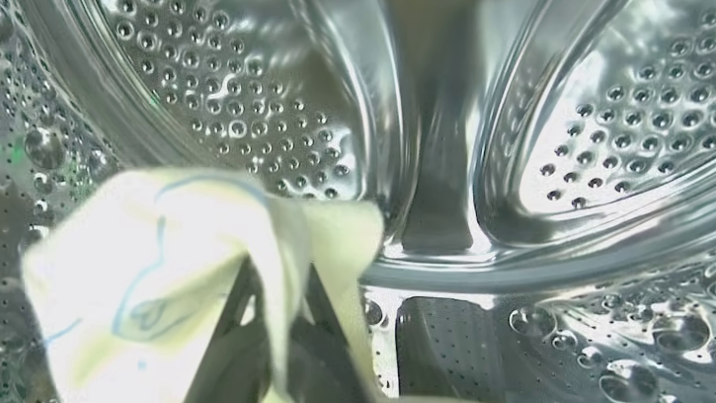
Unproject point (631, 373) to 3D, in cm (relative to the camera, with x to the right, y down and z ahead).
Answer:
(14.6, 9.3, 28.6)

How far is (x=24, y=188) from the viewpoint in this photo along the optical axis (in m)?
0.233

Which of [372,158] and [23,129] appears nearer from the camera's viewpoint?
[23,129]

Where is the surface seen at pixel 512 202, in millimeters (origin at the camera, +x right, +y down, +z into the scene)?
(102, 1, 348)

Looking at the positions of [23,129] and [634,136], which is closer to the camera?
[23,129]

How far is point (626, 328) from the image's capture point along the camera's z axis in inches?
12.05

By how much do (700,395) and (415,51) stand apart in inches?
8.94

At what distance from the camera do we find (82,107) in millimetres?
299

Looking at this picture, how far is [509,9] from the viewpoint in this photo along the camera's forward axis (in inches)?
10.74

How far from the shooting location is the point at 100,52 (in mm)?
300

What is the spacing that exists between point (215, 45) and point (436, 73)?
14.0 centimetres

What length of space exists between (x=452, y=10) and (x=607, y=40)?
0.287 ft

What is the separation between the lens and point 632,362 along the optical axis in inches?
11.43

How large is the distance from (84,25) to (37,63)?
4.2 centimetres

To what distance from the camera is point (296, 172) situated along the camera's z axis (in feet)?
1.167

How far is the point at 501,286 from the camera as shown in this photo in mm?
353

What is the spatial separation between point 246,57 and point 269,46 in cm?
1.8

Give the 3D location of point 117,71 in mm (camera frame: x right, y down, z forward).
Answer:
(-164, -90, 309)

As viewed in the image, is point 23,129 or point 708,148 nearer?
point 23,129

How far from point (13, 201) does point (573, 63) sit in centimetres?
31.6

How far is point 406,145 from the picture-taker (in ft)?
1.076
